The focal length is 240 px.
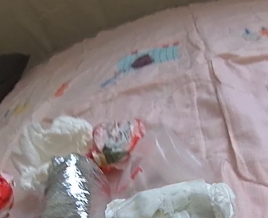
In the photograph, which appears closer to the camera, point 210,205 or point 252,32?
point 210,205

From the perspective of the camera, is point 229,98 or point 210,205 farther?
point 229,98

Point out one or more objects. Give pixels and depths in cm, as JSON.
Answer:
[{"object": "crushed silver foil packet", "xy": [67, 207], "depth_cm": 12.8}]

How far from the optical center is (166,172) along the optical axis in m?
0.134

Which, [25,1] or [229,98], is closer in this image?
[229,98]

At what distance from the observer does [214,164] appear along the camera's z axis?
0.564 ft

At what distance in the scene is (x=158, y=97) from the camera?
29.4cm

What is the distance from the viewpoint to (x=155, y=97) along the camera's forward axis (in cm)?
29.5

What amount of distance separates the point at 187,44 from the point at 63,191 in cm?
35.0

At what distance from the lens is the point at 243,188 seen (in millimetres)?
143

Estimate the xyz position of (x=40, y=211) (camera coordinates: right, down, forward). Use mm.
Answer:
(-63, 62, 135)

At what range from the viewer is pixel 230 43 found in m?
0.359

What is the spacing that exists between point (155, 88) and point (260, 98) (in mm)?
139

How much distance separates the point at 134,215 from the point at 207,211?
36 mm

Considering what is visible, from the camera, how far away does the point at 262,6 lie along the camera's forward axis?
1.684 ft

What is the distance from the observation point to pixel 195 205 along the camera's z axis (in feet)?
0.331

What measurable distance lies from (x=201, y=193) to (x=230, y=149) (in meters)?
0.088

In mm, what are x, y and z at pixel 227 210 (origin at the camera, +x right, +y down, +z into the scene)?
(44, 47, 97)
